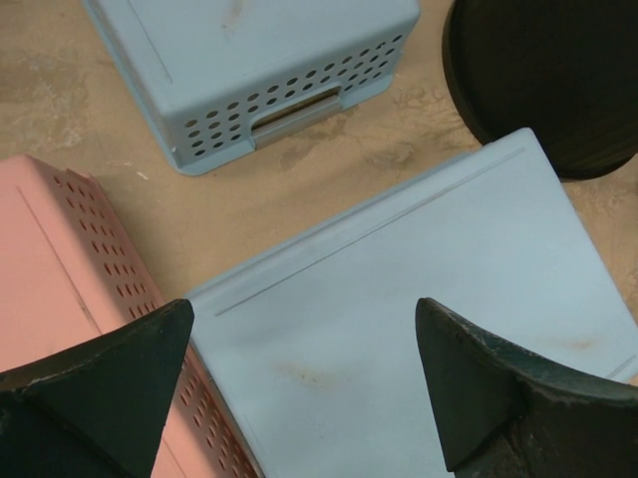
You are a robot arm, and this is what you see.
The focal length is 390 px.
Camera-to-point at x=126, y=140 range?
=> 294 mm.
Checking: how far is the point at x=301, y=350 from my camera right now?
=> 222 mm.
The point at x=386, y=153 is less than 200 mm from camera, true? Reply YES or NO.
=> NO.
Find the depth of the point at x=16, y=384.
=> 71 mm.
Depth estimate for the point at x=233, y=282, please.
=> 219 mm.
